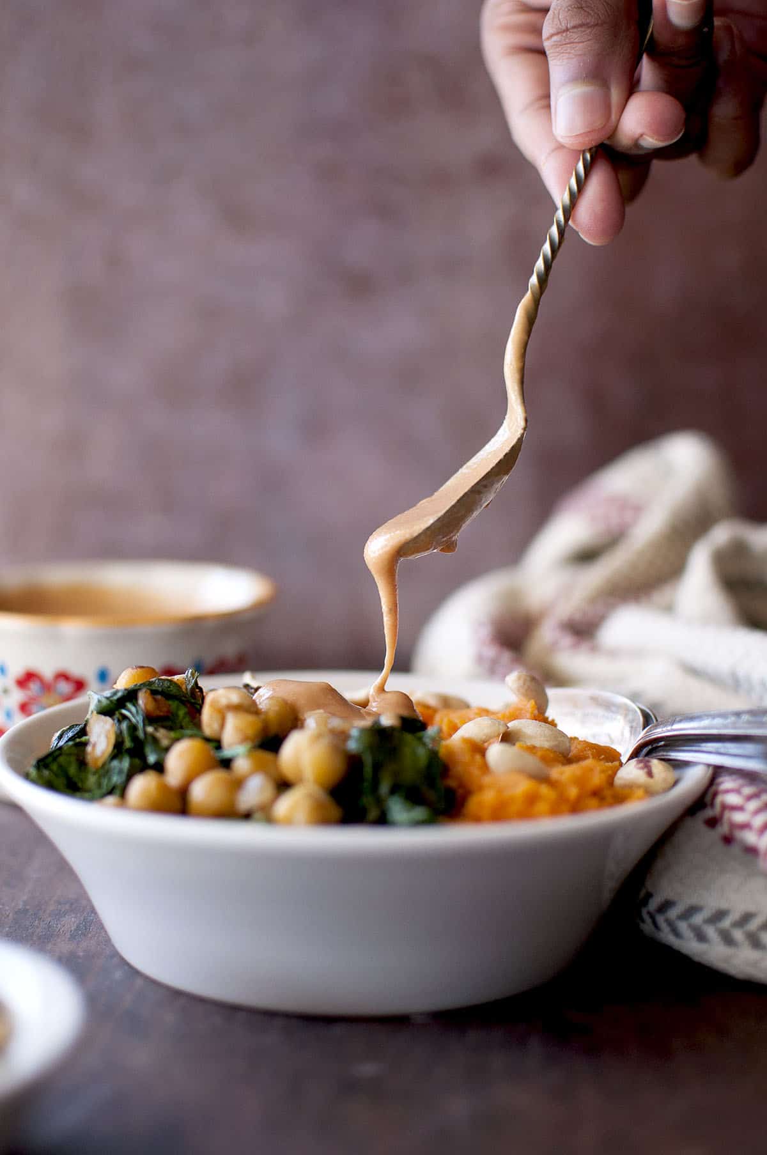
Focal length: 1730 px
Input: Looking at this picture, how long is the metal spoon near (509, 439)? Give it in mm. Answer in JSON.
Output: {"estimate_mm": 148}
Input: Compared to 35 mm, is the chickpea near (312, 758) wider? Answer in JSON.
Output: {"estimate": false}
Input: Find which of the metal spoon near (509, 439) and the chickpea near (312, 758) lies farther from the camera. Answer in JSON.
Output: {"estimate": "metal spoon"}
